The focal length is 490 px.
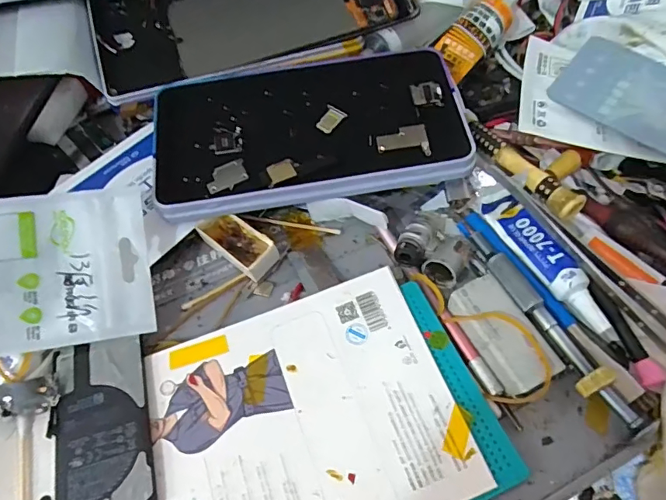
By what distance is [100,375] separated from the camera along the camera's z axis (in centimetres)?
24.3

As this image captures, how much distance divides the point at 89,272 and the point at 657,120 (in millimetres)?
339

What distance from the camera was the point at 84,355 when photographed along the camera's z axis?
253 mm

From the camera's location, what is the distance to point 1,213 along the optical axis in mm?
251

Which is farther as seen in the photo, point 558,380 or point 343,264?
point 343,264

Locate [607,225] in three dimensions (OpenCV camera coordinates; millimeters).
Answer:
(158, -14, 280)

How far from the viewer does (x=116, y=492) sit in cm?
21.7

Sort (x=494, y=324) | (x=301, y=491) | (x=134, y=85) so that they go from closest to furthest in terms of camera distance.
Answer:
(x=301, y=491) → (x=494, y=324) → (x=134, y=85)

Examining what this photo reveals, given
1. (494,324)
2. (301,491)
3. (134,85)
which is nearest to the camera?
(301,491)

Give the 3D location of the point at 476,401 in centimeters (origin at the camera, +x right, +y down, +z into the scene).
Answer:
(7.1, 7.4, 23.8)

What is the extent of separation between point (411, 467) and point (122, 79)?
0.30 meters

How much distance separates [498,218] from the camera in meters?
0.29

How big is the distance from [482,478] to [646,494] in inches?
3.02

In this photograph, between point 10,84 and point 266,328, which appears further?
point 10,84

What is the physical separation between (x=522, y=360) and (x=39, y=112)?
32.8cm

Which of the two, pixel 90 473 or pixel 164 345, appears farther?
pixel 164 345

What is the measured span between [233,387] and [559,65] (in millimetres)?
283

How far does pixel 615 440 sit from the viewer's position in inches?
9.18

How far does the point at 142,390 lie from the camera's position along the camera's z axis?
0.794 ft

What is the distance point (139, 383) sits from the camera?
24.3 cm

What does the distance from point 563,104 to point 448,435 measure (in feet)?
0.69

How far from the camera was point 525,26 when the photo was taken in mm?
377

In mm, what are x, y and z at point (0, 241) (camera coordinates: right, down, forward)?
(-169, -4, 248)
